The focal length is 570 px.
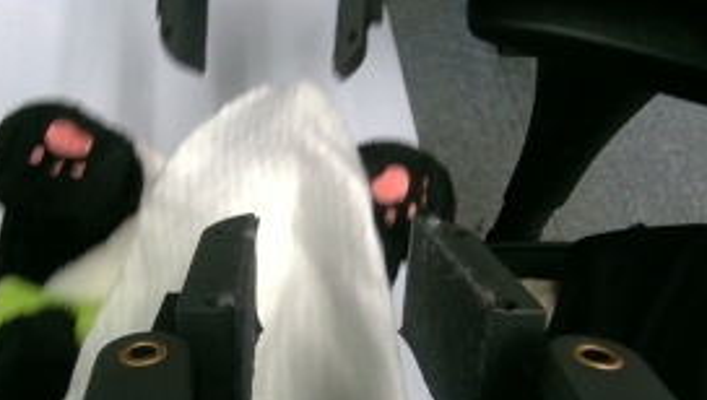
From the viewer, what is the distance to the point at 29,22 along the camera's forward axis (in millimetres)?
333

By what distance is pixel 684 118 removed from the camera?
54.29 inches

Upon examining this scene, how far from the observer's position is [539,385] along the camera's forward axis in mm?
74

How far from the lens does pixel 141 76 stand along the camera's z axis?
0.33 m

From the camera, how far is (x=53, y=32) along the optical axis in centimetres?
33.2

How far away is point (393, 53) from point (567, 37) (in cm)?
10.7

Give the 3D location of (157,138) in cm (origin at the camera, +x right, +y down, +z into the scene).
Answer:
(-11.2, -3.5, 31.1)

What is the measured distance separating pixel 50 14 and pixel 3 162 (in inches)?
9.16

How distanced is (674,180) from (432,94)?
0.54 m

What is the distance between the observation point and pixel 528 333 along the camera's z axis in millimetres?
75

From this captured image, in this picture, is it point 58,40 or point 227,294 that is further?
point 58,40

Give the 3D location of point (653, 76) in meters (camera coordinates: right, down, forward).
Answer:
(0.188, -0.078, 0.386)

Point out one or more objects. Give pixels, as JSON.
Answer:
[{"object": "white wipe", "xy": [276, 302]}]

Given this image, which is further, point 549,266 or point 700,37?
point 549,266

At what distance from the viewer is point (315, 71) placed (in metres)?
0.36

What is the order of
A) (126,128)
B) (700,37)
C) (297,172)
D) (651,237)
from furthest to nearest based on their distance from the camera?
(651,237)
(700,37)
(126,128)
(297,172)

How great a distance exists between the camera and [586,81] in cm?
41.8

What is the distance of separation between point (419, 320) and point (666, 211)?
1.30 metres
